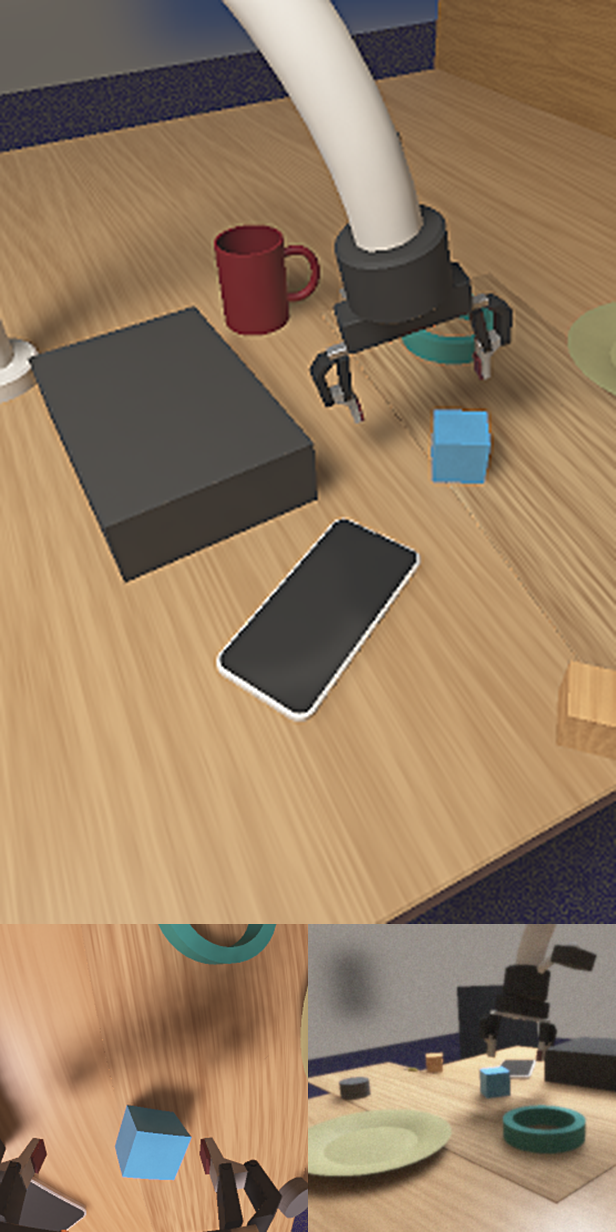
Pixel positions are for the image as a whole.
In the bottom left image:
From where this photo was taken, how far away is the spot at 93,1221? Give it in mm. about 268 mm
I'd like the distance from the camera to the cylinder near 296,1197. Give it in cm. about 30 cm
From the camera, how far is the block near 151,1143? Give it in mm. about 195 mm
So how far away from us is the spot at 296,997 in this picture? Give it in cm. about 24 cm
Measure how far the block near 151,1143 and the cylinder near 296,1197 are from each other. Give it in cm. about 24 cm
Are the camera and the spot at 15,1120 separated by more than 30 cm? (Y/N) N
